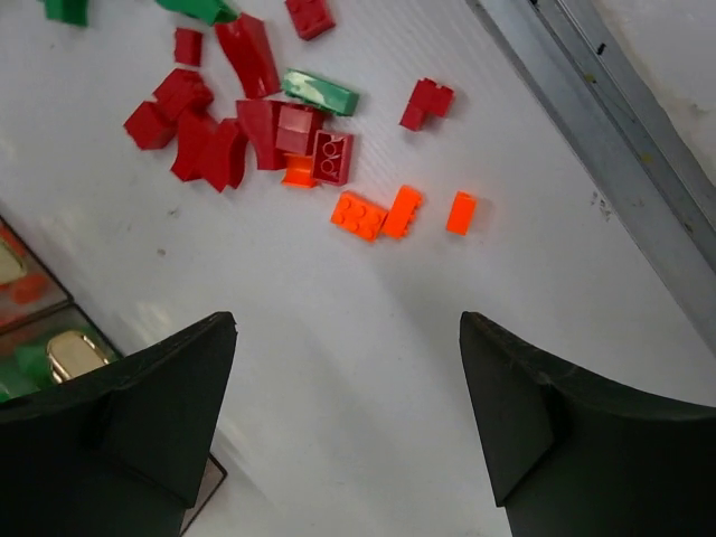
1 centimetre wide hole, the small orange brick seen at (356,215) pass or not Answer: No.
